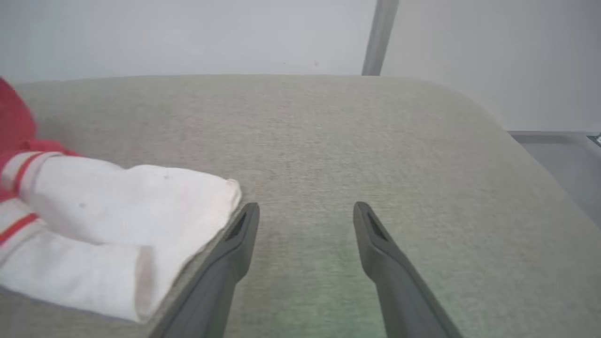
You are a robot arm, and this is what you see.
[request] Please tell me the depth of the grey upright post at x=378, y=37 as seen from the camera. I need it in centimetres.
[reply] 49.3 centimetres
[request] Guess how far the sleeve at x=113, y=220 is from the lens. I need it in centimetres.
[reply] 13.5 centimetres
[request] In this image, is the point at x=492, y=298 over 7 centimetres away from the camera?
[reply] yep
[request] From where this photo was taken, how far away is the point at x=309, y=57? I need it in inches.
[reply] 18.5 inches
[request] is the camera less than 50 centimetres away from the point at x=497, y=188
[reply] yep
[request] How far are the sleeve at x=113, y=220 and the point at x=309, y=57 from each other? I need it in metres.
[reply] 0.442 metres
